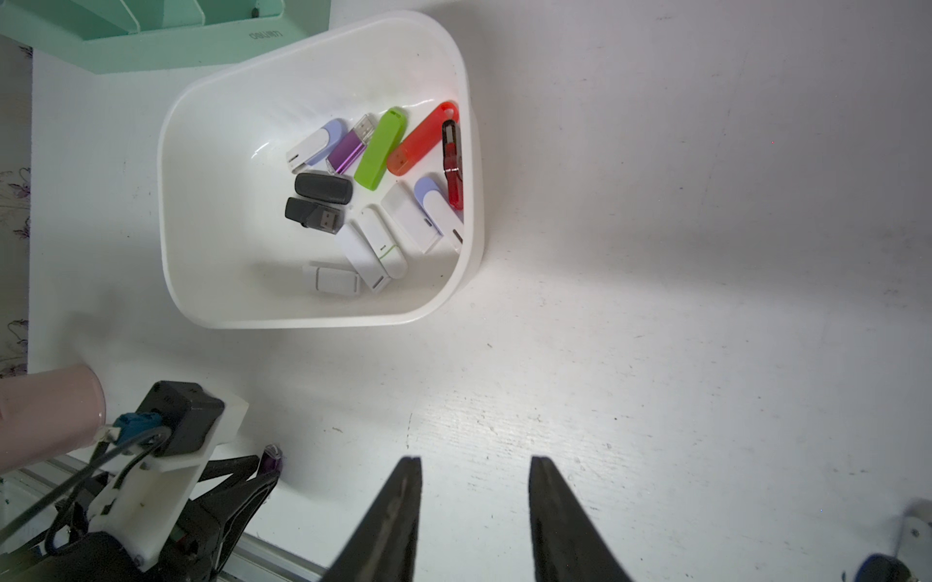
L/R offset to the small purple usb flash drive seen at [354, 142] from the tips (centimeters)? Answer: 9.1 left
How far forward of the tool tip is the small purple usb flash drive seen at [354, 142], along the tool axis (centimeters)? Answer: 21.6
